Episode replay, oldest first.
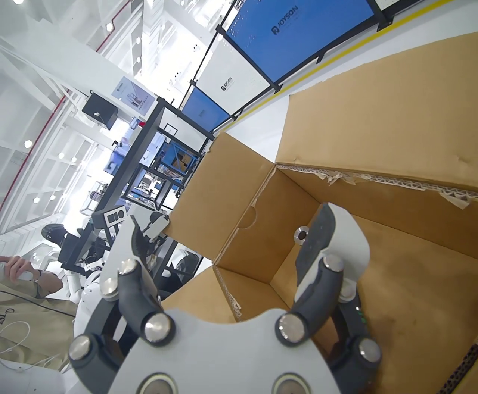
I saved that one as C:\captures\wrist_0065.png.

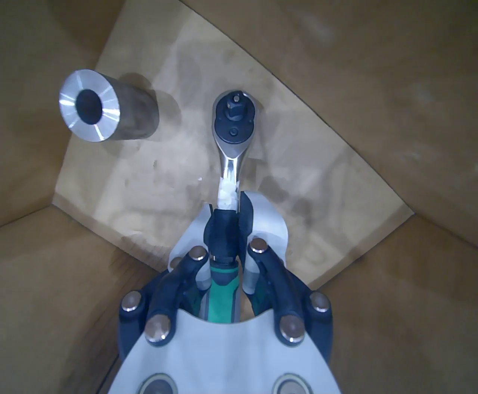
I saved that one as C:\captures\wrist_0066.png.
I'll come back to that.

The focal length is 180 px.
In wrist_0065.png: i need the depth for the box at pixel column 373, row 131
About 18.0 centimetres.
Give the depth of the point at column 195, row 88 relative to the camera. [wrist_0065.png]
About 359.1 centimetres.
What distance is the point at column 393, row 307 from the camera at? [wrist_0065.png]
About 23.4 centimetres.
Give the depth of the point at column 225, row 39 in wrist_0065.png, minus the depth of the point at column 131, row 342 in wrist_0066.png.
219.9 centimetres.
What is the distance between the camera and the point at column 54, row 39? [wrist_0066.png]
About 11.3 centimetres.
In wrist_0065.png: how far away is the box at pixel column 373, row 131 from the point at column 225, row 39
About 291.4 centimetres.
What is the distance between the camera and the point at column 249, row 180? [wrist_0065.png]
About 35.7 centimetres.
